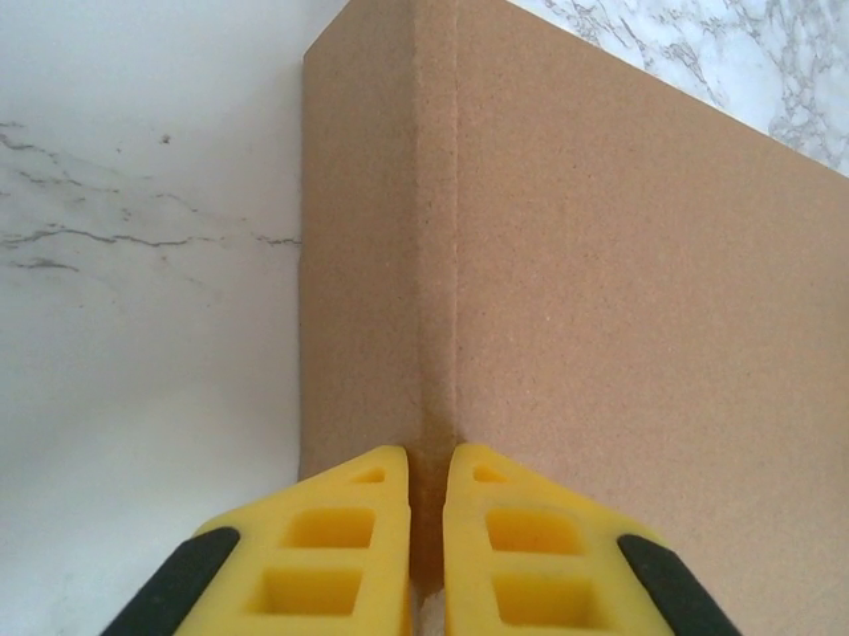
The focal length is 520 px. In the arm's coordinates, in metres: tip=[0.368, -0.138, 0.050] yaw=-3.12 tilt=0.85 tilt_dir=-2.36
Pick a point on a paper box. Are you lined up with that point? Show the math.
Paper box: pixel (597, 292)
Spot straight below the gripper: (427, 477)
Gap right in the image ≈ 0.062 m
Gap up in the image ≈ 0.038 m
Image right, in the arm's axes = (cos(yaw), sin(yaw)) = (cos(-3.12), sin(-3.12)) = (-1.000, -0.022)
Image up, in the arm's axes = (-sin(yaw), cos(yaw)) = (0.022, -1.000)
Move = gap right × image right + gap up × image up = 0.062 × (-1.000, -0.022) + 0.038 × (0.022, -1.000) = (-0.061, -0.039) m
New position = tip + move = (0.368, -0.138) + (-0.061, -0.039) = (0.307, -0.177) m
Distance to move = √((-0.061)² + (-0.039)²) = 0.072 m
Lined up (within 0.02 m)? 0.072 ≥ 0.02, so no
